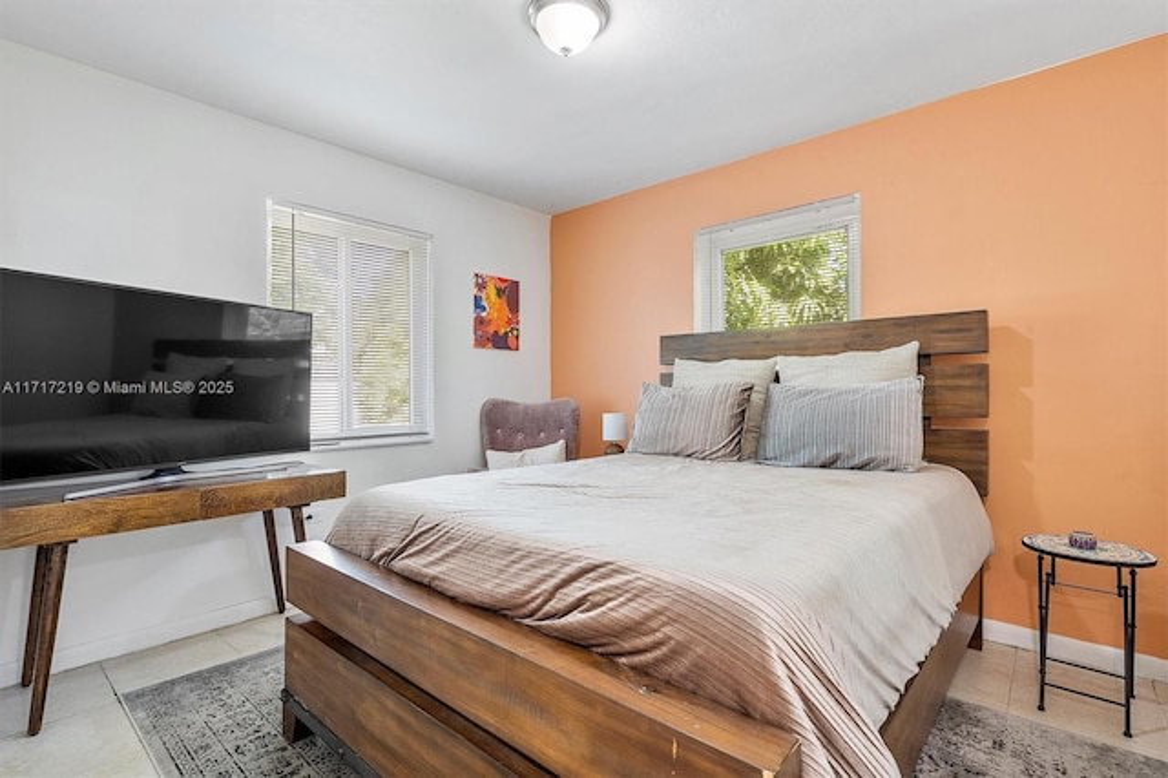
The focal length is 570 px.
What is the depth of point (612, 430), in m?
3.60
